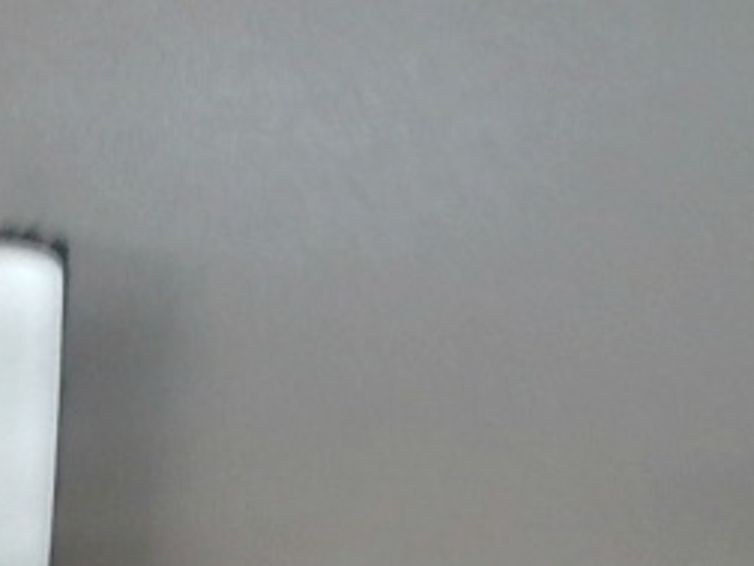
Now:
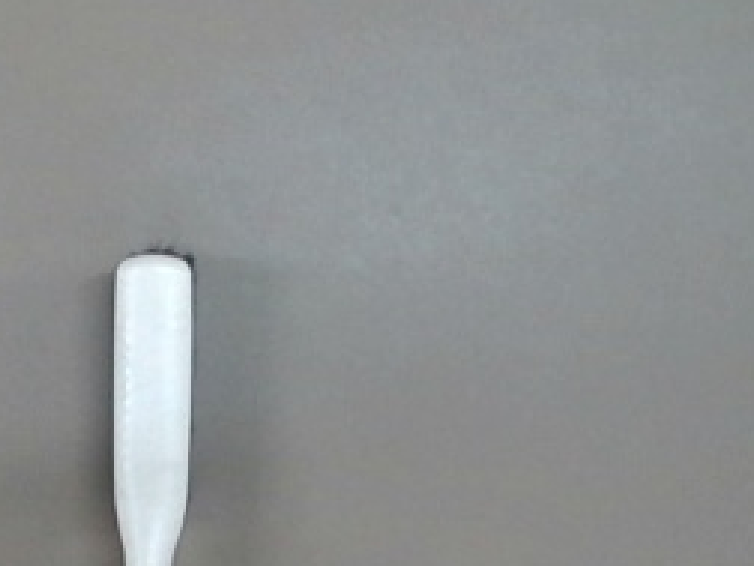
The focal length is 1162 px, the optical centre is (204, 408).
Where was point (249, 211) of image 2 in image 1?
[150, 181]
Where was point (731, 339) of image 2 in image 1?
out of view
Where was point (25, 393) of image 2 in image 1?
out of view
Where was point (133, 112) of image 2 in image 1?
out of view
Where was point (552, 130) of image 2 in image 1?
[581, 89]
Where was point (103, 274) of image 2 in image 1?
out of view
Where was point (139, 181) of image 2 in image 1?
out of view
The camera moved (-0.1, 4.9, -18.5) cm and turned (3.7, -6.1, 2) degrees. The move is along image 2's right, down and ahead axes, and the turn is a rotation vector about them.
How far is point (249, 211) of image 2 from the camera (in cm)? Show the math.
Match in image 1: (150, 181)
Lens distortion: small
With the camera's turn undone = (150, 181) rotated by (-3.7, 6.1, -2) degrees = (267, 258)
Shift in y = 258 - 211 = 47 px
Pixels from centre = 258 - 408 = -150 px
Depth = (focal length · move down - pixels from centre · move ahead) / shift = (1162 · 4.9 - (-150) · (-18.5)) / 47 = (5693.8 - 2775) / 47 = 2918.8 / 47 = 62.1 cm
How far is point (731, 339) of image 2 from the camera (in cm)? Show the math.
Match in image 1: out of view, so can't triangulate
Depth ≈ 60.7 cm
